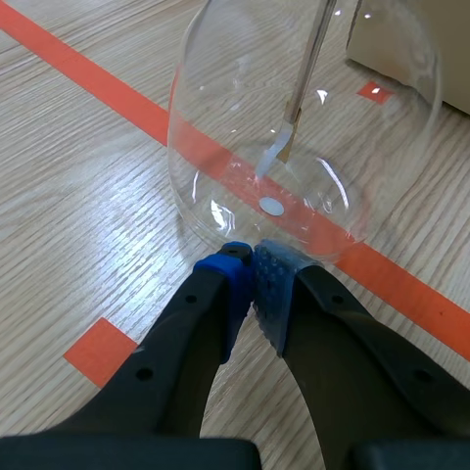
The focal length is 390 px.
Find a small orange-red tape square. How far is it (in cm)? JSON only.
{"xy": [101, 352], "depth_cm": 14.4}
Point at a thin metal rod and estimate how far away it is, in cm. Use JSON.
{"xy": [317, 44], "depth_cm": 12.1}
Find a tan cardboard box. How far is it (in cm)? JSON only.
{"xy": [460, 48], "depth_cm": 21.0}
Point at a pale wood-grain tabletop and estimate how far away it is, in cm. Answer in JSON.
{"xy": [23, 187], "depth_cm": 18.2}
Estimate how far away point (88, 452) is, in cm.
4.3
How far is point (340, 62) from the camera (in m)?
0.25
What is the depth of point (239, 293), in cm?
11.1
